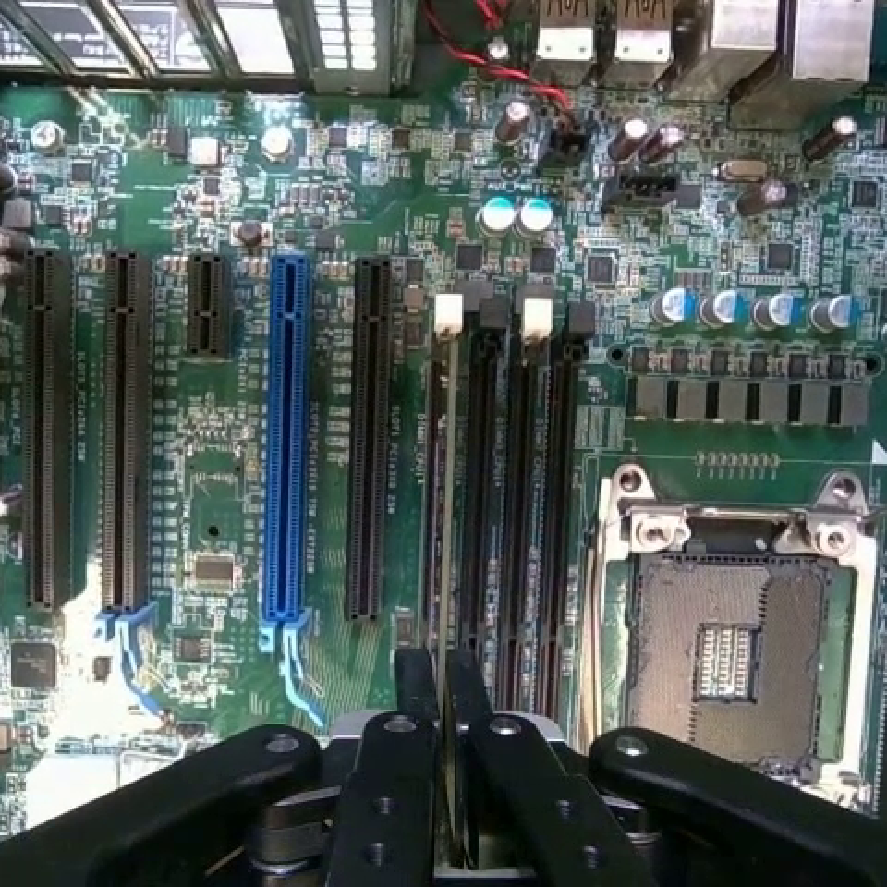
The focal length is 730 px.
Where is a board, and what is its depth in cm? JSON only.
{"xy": [235, 479], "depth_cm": 19.0}
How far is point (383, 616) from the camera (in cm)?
19.2
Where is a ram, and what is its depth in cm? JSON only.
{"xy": [438, 557], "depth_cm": 19.0}
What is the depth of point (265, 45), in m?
0.16
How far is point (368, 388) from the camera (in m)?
0.18
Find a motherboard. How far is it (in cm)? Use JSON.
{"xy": [250, 224], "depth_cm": 18.3}
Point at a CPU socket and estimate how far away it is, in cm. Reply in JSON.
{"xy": [732, 647], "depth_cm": 19.0}
